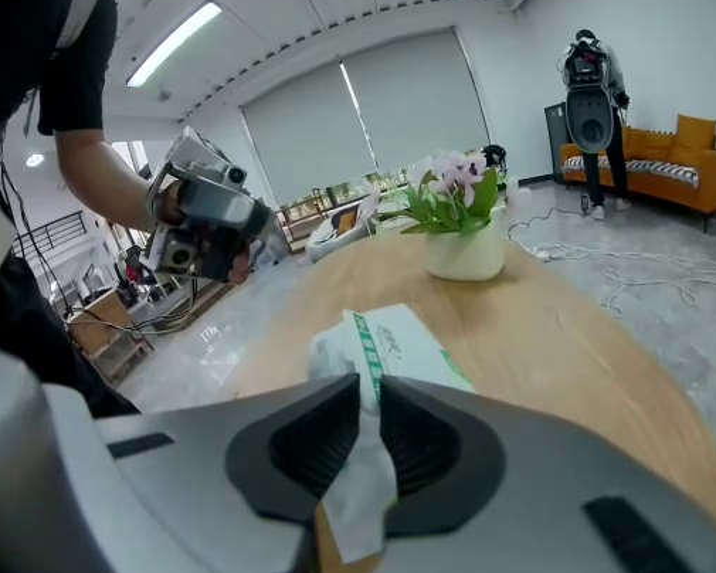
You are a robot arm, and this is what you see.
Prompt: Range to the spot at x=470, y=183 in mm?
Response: Around 247 mm

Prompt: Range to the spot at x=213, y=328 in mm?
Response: Around 1968 mm

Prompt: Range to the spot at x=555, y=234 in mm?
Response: Around 1092 mm

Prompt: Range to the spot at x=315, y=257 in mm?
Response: Around 2345 mm

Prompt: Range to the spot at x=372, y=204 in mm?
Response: Around 347 mm

